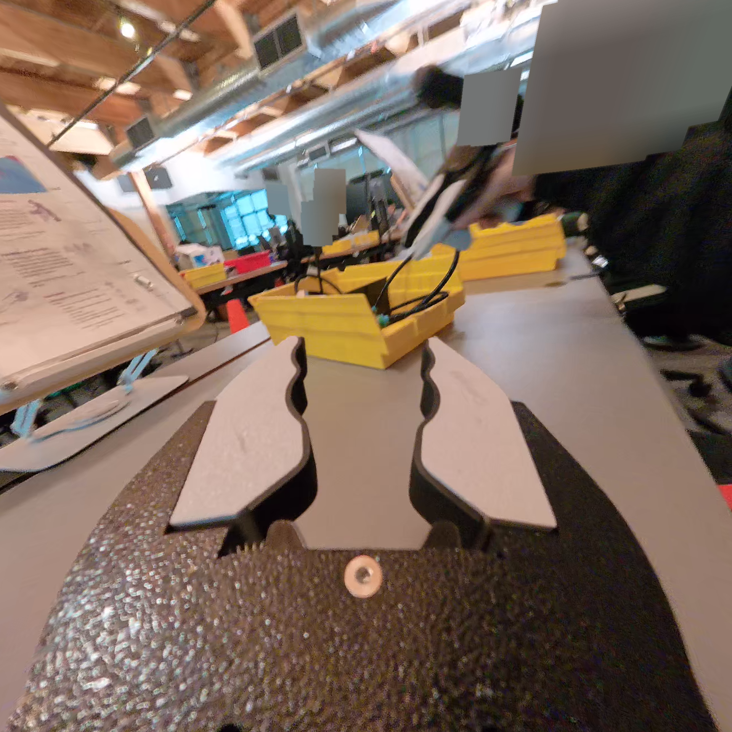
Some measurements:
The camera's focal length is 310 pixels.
- depth reading for the counter near (x=535, y=356): 0.34 m
- point (x=48, y=436) to the counter near (x=535, y=356) dist: 0.64 m
- greater camera distance (point (x=469, y=364), point (x=119, y=154)): point (x=119, y=154)
